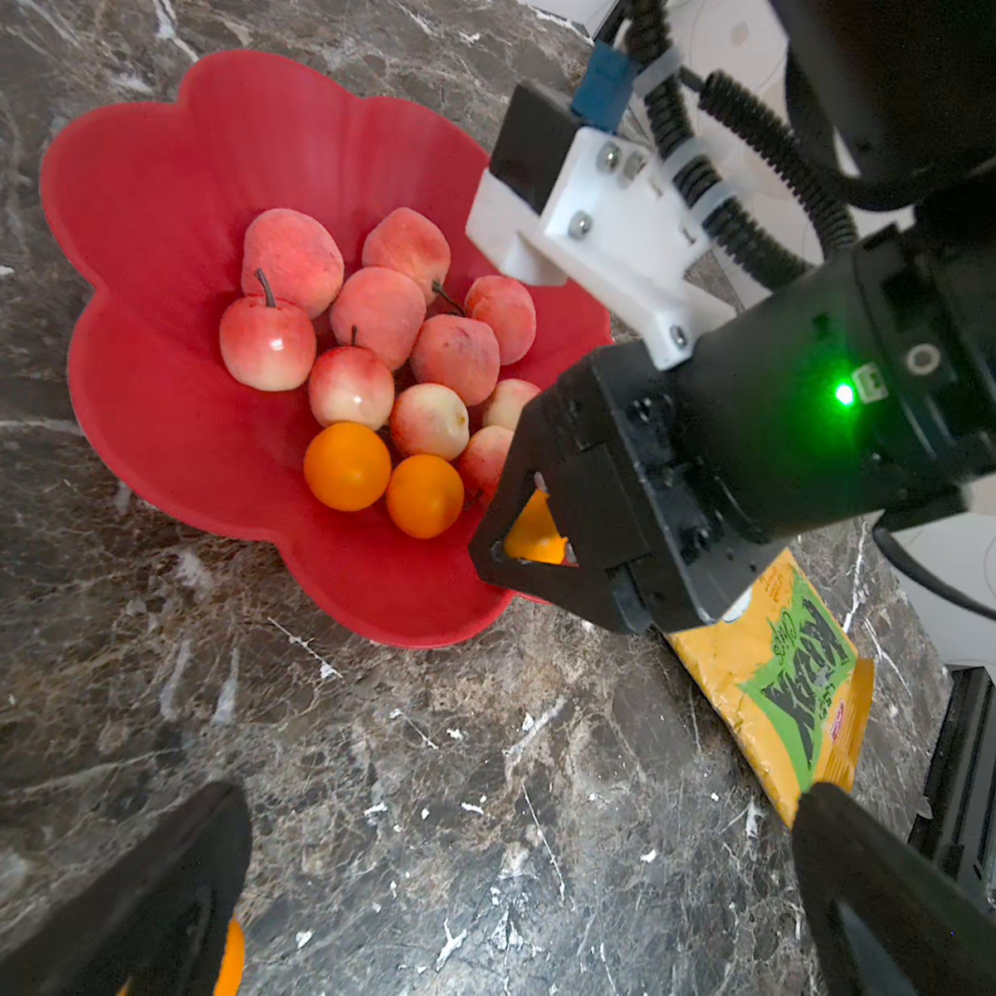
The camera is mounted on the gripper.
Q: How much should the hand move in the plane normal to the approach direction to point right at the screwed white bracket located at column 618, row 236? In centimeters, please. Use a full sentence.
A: The in-plane displacement from the gripper axis to the screwed white bracket located at column 618, row 236 amounts to 2.9 cm right and 7.8 cm up.
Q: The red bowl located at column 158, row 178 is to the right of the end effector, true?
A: Nope
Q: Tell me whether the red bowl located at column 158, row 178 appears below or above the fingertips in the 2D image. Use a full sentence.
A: In the 2D image, the red bowl located at column 158, row 178 is above the fingertips.
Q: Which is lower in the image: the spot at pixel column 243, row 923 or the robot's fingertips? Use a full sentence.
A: In the image, the spot at pixel column 243, row 923 appears lower than the robot's fingertips.
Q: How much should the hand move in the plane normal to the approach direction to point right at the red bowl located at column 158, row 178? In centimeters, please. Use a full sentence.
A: To center the red bowl located at column 158, row 178 on the tool axis, the gripper moves 13.2 cm left and 9.4 cm up.
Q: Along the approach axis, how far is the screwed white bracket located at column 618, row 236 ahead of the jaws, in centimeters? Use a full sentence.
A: Along the tool axis, the screwed white bracket located at column 618, row 236 sits beyond the tool tip by 11.6 cm.
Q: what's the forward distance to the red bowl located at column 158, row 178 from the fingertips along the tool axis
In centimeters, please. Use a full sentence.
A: The approach depth from the fingertips to the red bowl located at column 158, row 178 is about 16.9 cm.
